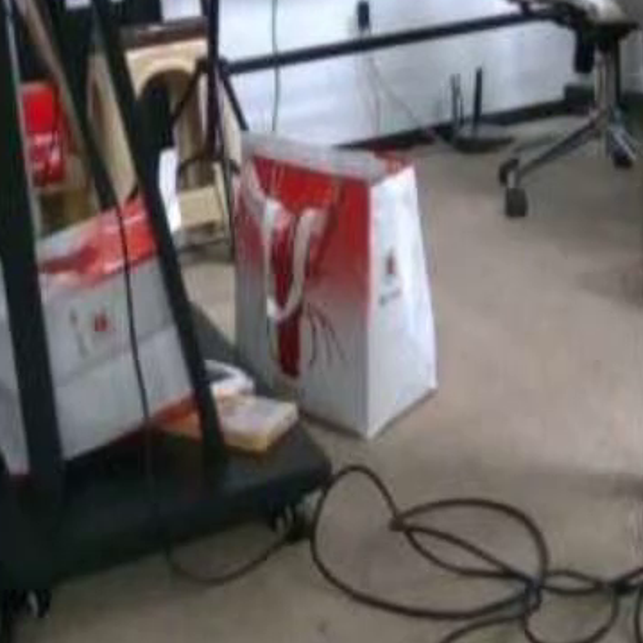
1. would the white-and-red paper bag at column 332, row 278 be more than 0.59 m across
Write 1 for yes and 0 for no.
0
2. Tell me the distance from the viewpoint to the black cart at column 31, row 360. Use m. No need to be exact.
0.99 m.
